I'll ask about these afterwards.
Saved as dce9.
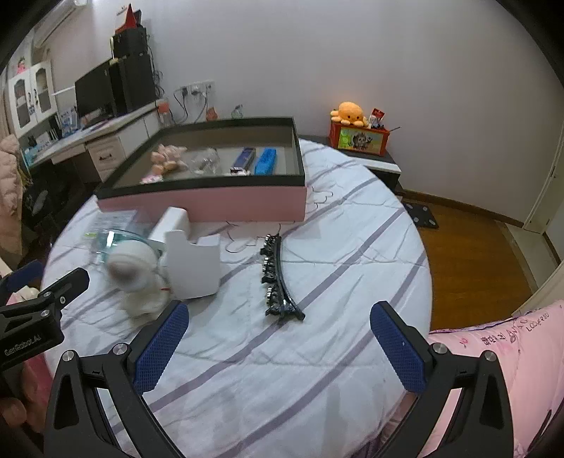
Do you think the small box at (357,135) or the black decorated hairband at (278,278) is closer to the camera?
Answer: black decorated hairband
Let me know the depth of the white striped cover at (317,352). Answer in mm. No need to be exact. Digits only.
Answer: 148
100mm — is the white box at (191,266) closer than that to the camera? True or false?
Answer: false
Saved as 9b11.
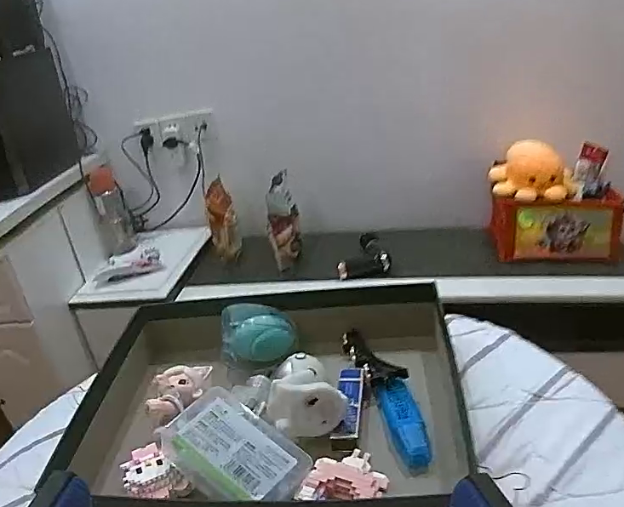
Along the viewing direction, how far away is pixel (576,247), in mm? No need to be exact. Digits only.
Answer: 1190
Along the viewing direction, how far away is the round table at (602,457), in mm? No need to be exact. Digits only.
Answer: 317
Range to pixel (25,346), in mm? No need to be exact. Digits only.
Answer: 1183
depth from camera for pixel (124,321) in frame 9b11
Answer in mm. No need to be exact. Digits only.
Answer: 1277
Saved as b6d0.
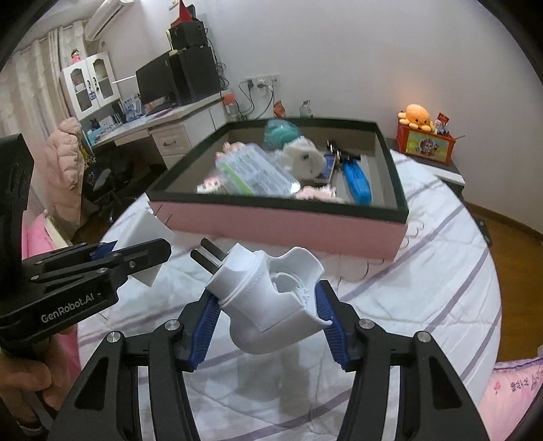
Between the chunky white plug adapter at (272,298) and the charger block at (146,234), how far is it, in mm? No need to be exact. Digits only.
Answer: 114
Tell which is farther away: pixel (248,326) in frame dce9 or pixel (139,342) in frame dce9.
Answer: pixel (248,326) in frame dce9
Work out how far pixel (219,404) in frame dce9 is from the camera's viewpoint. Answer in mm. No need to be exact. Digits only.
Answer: 119
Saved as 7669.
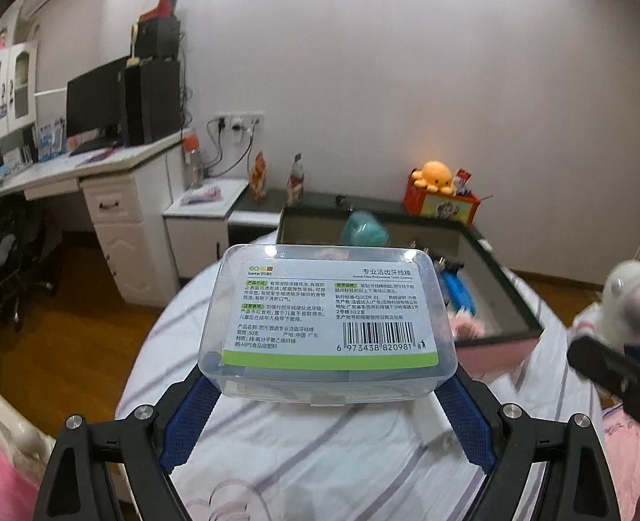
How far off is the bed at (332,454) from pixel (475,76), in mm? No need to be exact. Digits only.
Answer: 1528
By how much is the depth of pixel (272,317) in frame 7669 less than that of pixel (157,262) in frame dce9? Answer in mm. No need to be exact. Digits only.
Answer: 66
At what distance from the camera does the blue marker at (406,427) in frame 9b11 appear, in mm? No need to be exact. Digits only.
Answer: 351
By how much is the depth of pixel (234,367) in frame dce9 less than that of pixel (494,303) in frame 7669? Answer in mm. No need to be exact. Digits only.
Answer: 166
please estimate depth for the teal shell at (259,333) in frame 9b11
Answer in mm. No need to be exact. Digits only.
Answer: 445
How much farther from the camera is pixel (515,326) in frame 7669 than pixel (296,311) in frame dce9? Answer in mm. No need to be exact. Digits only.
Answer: 96
